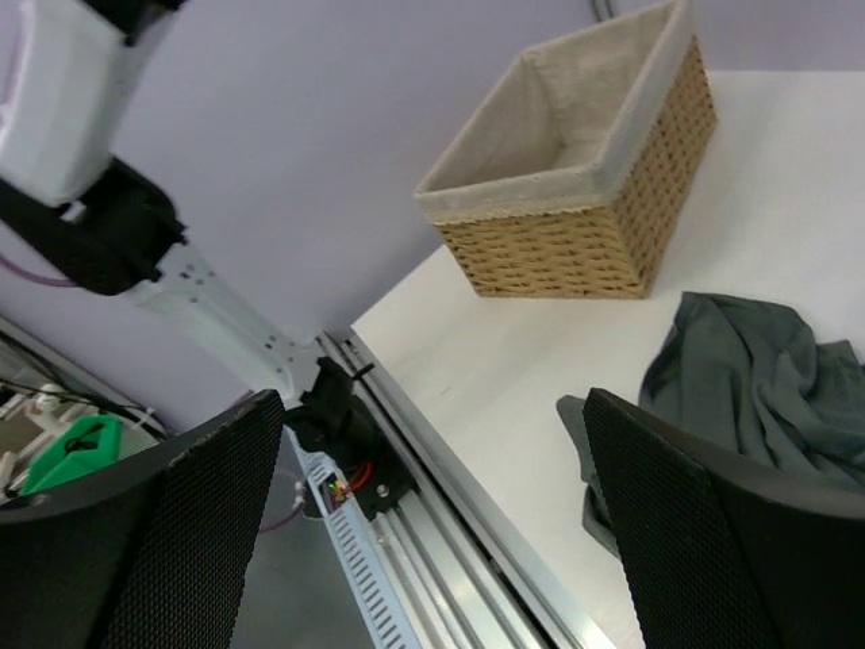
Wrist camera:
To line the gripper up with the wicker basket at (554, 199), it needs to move 12.4 cm right.
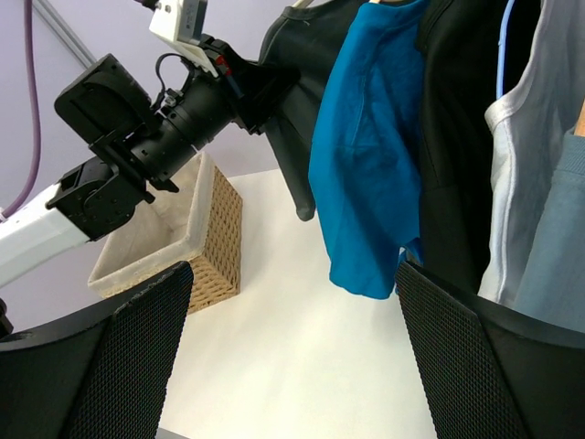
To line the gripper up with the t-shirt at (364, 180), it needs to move 7.4 cm right.
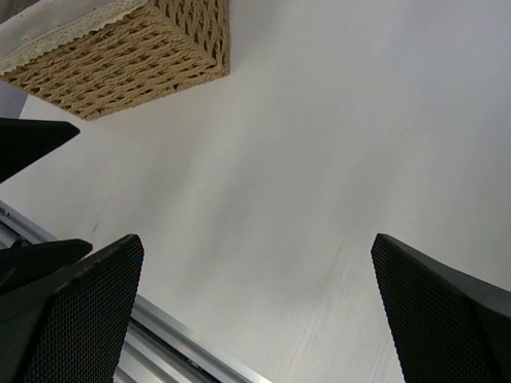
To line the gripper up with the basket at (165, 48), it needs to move 9.6 cm left.
